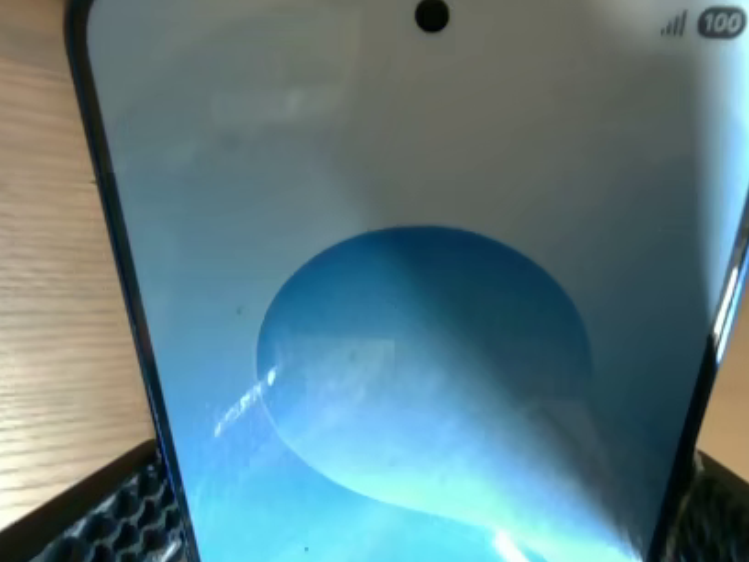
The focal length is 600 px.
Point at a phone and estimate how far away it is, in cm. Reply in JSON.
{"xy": [435, 149], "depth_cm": 6.7}
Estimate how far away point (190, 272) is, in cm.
7.4
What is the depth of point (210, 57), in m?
0.063
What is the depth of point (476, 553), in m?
0.092
